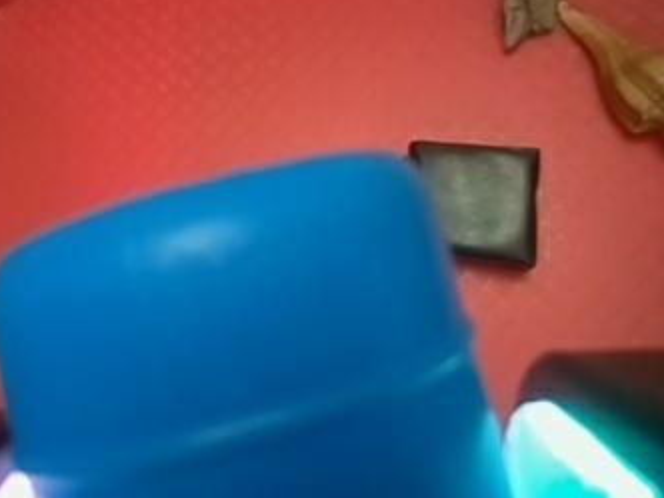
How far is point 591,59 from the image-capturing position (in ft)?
0.889

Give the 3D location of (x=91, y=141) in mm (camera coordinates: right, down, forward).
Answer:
(-110, -49, 296)

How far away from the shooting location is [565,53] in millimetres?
273

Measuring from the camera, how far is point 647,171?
0.860ft

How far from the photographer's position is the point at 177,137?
291 millimetres

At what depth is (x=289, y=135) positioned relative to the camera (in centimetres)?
28.5

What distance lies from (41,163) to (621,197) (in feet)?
0.825

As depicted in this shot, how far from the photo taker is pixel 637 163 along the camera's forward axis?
0.263 meters

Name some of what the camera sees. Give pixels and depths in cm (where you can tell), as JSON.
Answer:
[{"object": "red tray", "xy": [191, 33], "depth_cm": 29.6}, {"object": "blue bottle", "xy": [259, 415]}]

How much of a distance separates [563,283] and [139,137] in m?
0.191

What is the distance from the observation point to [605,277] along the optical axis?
0.259 metres

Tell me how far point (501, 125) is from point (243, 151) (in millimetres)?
109

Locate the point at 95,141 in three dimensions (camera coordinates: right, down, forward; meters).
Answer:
(-0.108, -0.049, 0.295)

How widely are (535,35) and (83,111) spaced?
204mm

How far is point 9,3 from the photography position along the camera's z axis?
0.309 metres
